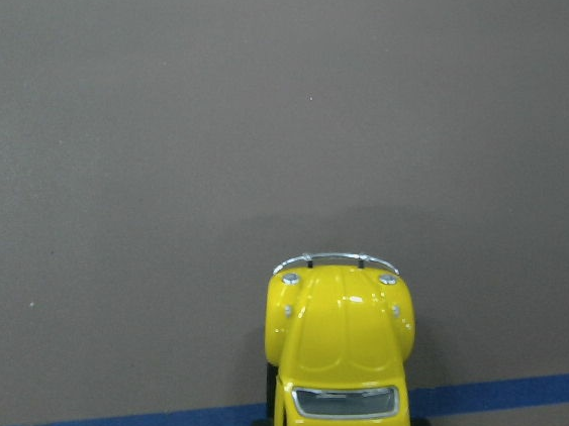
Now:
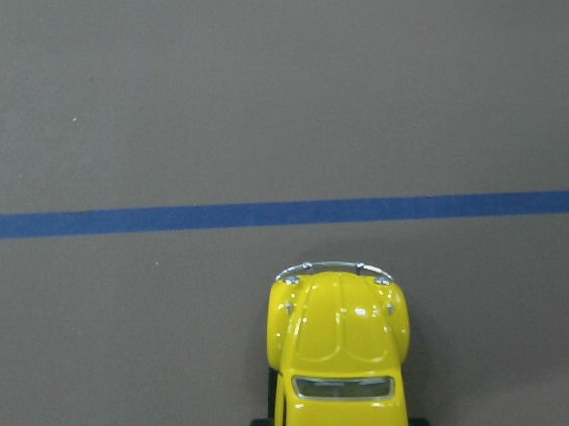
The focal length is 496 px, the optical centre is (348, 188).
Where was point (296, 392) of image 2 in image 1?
moved
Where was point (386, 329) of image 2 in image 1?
moved
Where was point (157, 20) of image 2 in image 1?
[123, 174]
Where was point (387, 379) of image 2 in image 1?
moved
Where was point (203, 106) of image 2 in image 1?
[174, 280]
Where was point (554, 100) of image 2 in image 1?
[566, 256]
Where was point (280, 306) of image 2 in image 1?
moved
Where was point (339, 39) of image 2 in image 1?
[325, 190]
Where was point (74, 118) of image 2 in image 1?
[30, 301]
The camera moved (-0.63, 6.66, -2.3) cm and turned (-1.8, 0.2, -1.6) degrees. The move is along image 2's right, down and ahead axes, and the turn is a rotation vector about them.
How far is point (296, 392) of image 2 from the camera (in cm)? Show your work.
Match in image 1: it moved, so can't triangulate
Depth by eye ≈ 13.6 cm
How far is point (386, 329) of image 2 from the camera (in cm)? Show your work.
Match in image 1: it moved, so can't triangulate
Depth by eye ≈ 14.8 cm
